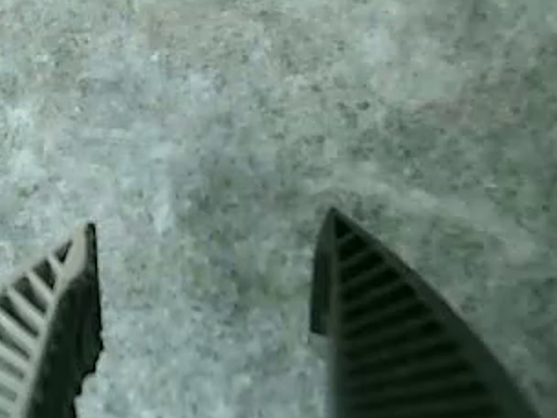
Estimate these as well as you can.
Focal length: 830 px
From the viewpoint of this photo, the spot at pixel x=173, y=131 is 0.146 m away.
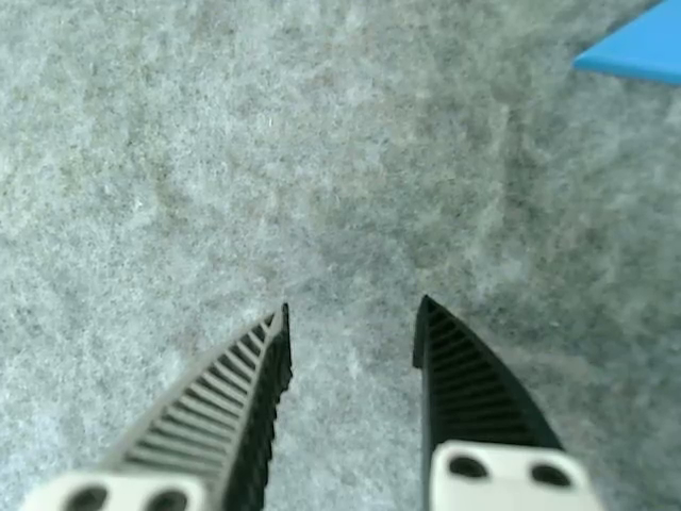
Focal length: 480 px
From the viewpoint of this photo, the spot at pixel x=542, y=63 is 0.120 m away.
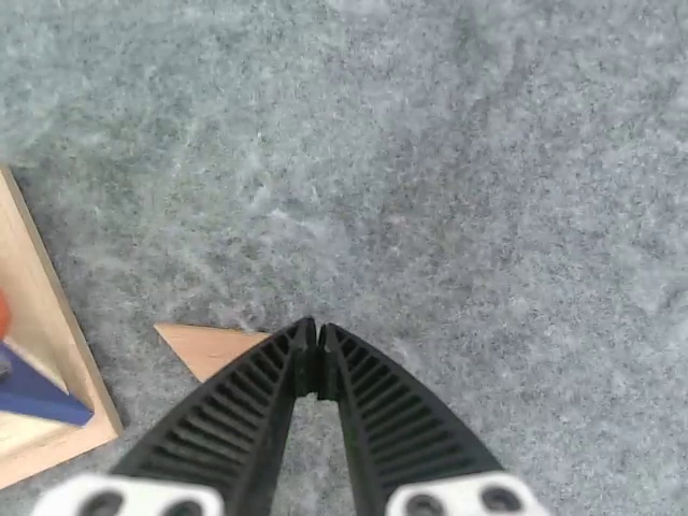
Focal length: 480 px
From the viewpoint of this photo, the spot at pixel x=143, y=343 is 0.203 m away.
